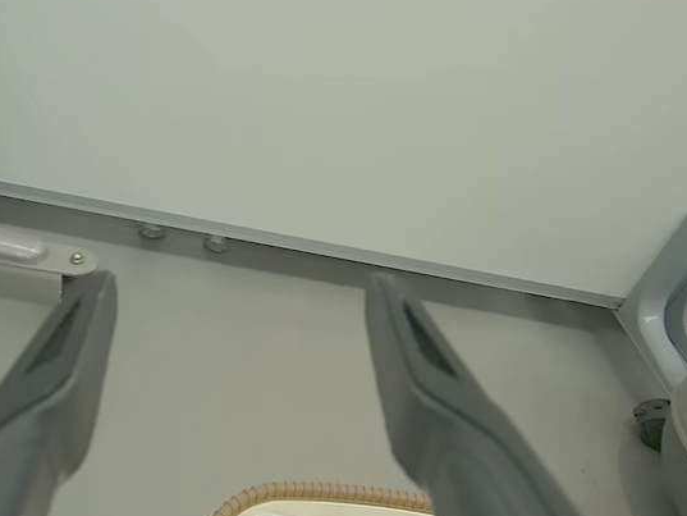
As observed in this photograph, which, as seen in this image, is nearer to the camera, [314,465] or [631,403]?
[314,465]

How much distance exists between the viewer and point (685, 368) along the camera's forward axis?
0.896m

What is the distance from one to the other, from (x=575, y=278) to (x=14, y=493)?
0.950m

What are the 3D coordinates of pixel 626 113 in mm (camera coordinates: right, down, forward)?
(327, -169, 808)

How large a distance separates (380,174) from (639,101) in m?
0.303

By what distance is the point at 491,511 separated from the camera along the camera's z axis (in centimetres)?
7.6

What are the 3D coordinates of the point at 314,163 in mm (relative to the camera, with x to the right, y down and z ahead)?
(-38, -120, 800)

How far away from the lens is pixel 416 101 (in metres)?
0.769

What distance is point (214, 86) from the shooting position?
2.393ft

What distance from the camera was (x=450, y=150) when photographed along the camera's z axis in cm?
81.1

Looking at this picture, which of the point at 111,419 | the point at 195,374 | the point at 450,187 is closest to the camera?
the point at 111,419

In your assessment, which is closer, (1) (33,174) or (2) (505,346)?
(1) (33,174)

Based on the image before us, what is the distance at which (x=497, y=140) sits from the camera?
810 mm

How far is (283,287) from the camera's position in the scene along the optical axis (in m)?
0.907

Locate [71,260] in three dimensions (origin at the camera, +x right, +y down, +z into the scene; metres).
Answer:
(-0.323, 0.000, 0.703)

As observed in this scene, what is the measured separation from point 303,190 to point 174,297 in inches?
8.83

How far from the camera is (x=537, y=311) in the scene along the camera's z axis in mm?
1044

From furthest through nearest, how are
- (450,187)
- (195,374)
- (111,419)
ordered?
(450,187) → (195,374) → (111,419)

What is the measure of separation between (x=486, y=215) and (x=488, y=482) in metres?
0.815

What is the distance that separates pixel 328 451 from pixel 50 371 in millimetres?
640

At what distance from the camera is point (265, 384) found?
74.3 cm

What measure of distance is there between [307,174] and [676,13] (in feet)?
1.414

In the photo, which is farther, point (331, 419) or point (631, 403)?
point (631, 403)
